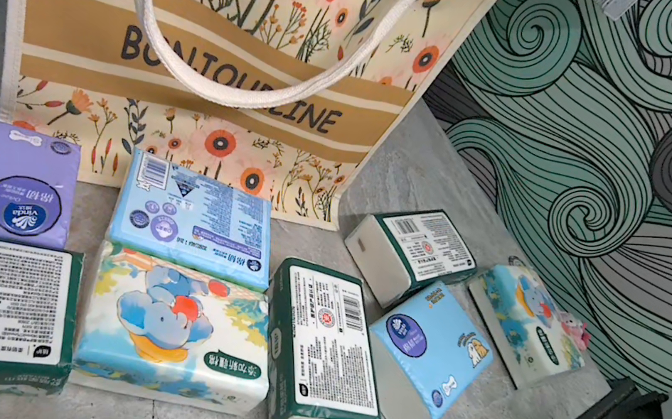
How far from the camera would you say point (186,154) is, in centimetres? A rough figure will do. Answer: 46 centimetres
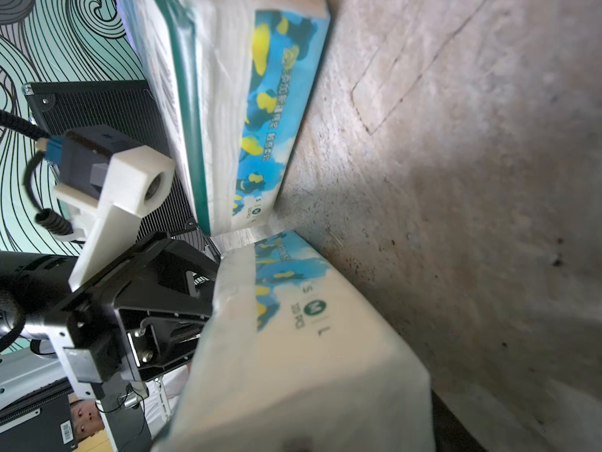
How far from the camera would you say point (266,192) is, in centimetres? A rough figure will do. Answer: 16 centimetres
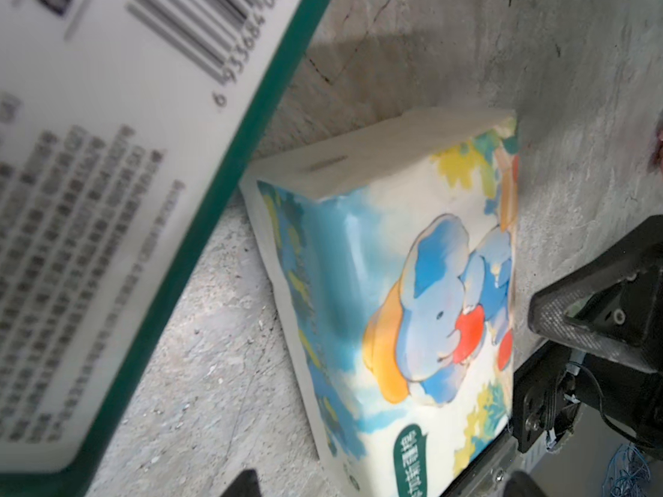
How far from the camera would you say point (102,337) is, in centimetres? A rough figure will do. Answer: 8 centimetres
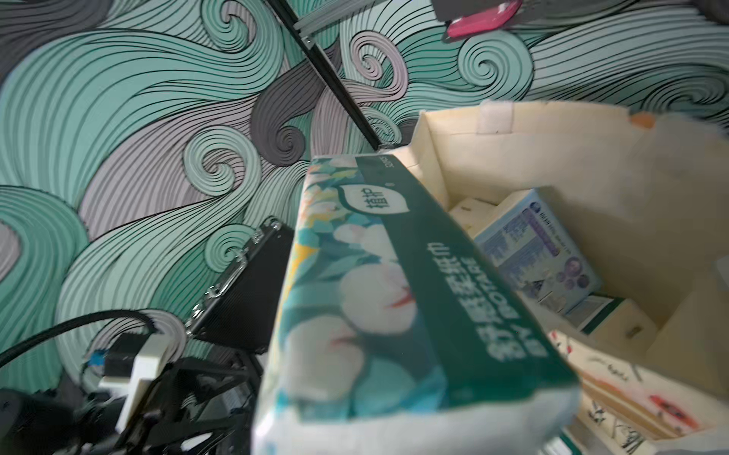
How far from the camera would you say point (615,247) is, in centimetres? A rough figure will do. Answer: 28 centimetres
